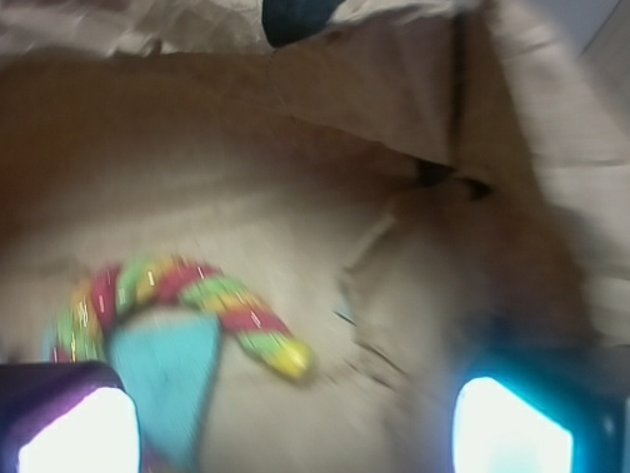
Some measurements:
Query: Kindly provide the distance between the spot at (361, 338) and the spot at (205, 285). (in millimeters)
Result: Approximately 63 millimeters
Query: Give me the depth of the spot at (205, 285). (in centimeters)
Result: Approximately 15.2 centimeters
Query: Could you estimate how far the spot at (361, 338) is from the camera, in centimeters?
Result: Approximately 16.0 centimeters
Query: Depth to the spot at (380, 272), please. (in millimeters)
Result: Approximately 169 millimeters
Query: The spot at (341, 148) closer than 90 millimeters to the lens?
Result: Nope
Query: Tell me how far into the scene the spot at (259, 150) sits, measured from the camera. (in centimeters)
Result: Approximately 17.4 centimeters
